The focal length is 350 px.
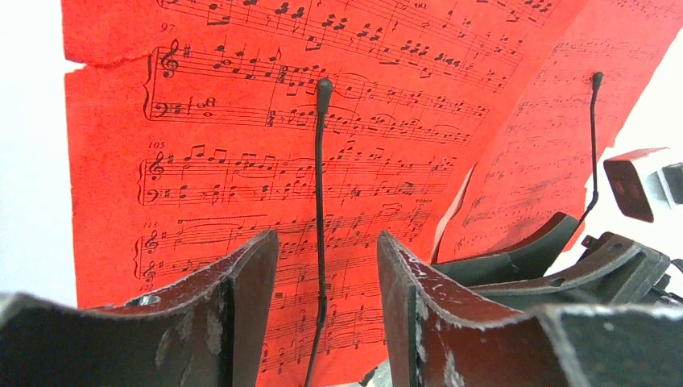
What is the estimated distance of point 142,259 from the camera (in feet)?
0.468

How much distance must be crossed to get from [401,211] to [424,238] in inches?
1.72

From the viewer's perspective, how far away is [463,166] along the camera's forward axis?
0.223m

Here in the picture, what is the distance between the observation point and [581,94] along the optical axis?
0.266 m

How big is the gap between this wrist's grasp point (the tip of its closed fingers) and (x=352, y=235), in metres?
0.057

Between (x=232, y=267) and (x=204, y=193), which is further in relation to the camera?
(x=204, y=193)

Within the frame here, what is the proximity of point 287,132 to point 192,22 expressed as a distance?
5.3cm

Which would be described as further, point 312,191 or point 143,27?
point 312,191

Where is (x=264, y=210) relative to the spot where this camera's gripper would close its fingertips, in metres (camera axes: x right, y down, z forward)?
(-0.029, -0.011, 0.012)

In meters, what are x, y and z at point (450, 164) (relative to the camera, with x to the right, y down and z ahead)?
(0.068, -0.020, 0.215)

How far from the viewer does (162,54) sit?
4.24 inches

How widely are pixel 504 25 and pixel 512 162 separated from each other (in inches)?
4.51

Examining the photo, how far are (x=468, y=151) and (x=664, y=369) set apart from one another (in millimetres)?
199

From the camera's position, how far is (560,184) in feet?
1.064

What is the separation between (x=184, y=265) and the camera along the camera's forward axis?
6.11 inches

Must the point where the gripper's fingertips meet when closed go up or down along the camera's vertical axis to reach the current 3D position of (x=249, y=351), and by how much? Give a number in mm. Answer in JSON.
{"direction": "down", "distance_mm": 29}

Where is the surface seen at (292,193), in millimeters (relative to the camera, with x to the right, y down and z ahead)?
(-23, -1, 165)

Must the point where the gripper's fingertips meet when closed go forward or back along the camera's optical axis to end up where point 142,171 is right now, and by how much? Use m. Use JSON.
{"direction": "back", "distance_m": 0.024}

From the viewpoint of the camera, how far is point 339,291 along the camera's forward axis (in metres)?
0.226

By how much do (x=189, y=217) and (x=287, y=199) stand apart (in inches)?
1.71

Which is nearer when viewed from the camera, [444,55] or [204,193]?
[204,193]

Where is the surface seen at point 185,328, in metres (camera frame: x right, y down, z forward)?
(-0.027, 0.023, 0.060)

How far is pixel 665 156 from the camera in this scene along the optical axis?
0.202m

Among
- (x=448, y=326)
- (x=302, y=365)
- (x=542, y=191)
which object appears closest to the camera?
(x=448, y=326)

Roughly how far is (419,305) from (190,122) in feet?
0.326

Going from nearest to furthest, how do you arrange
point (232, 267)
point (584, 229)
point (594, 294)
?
point (232, 267) < point (594, 294) < point (584, 229)

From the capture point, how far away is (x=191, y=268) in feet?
0.520
